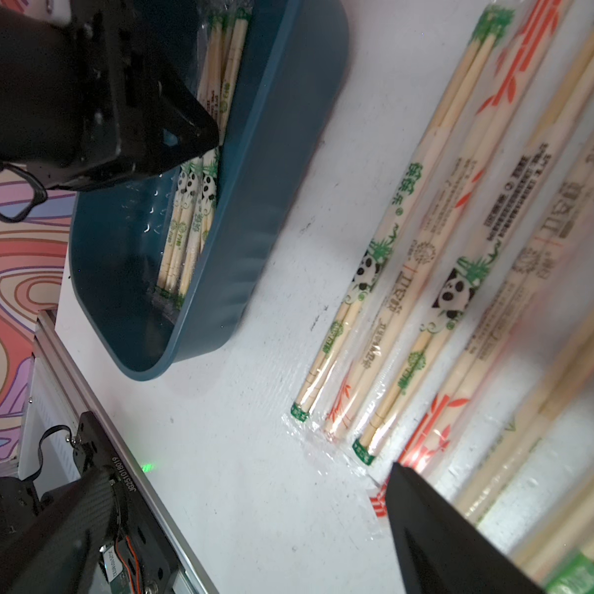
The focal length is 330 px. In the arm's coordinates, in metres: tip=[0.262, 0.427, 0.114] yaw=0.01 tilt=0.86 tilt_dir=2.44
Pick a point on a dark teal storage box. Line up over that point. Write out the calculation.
Dark teal storage box: at (296, 44)
Going straight down, the gripper lands at: (382, 414)
Error right in the image ≈ -0.013 m
Error up in the image ≈ 0.153 m
Image right, in the arm's axes = (cos(yaw), sin(yaw)) = (cos(0.01), sin(0.01)) = (1.000, 0.010)
Image up, in the arm's axes = (-sin(yaw), cos(yaw)) = (-0.010, 1.000)
Move = error right × image right + error up × image up = -0.013 × (1.000, 0.010) + 0.153 × (-0.010, 1.000) = (-0.015, 0.153) m
Goal = tip + move = (0.262, 0.427) + (-0.015, 0.153) = (0.247, 0.580) m
Distance to move = √((-0.015)² + 0.153²) = 0.154 m
Lined up already (within 0.02 m)? 0.154 ≥ 0.02, so no
